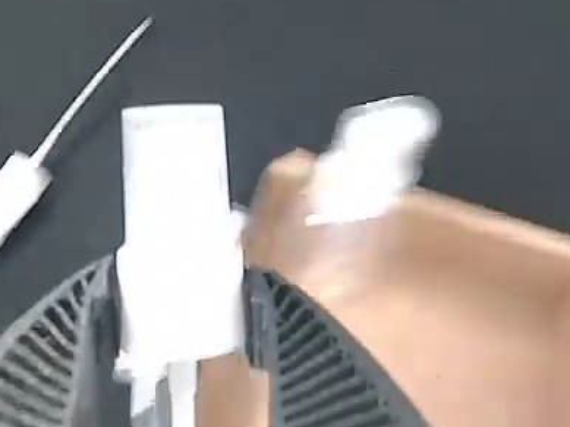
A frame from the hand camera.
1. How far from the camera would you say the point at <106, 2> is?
The point at <106, 2> sits about 36.2 cm away.
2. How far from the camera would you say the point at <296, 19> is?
The point at <296, 19> sits about 37.5 cm away.
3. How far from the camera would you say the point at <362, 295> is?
The point at <362, 295> sits about 33.0 cm away.
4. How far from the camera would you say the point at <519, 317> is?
The point at <519, 317> sits about 33.5 cm away.
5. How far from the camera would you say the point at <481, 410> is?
The point at <481, 410> sits about 31.7 cm away.
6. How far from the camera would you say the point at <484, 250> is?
The point at <484, 250> sits about 32.2 cm away.
